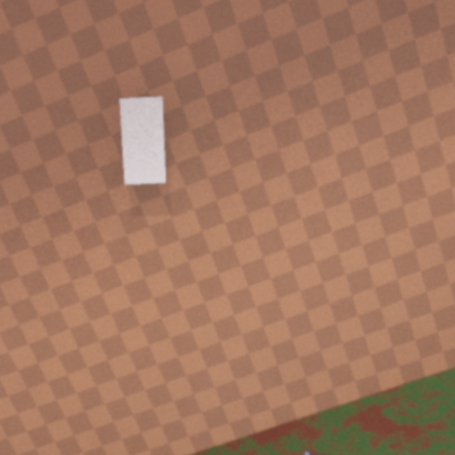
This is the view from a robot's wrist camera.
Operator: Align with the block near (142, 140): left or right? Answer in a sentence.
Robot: Relative to the gripper, the block near (142, 140) is on the left.
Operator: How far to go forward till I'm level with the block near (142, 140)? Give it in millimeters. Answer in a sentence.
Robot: In the gripper's forward direction, the gap from the tips to the block near (142, 140) measures 284 millimeters.
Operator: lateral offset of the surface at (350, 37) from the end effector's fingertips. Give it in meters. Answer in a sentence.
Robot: The side offset from the fingertips to the surface at (350, 37) works out to 0.134 meters to the right.
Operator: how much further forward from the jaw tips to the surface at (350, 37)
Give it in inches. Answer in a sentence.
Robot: Counting only the direction the gripper points, the surface at (350, 37) is ahead of the jaw tips by 12.0 inches.
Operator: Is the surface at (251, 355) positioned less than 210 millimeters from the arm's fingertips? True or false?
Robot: false
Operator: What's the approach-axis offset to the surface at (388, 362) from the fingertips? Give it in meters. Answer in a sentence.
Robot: Looking down the gripper's axis, the fingertips are behind the surface at (388, 362) by 0.306 meters.
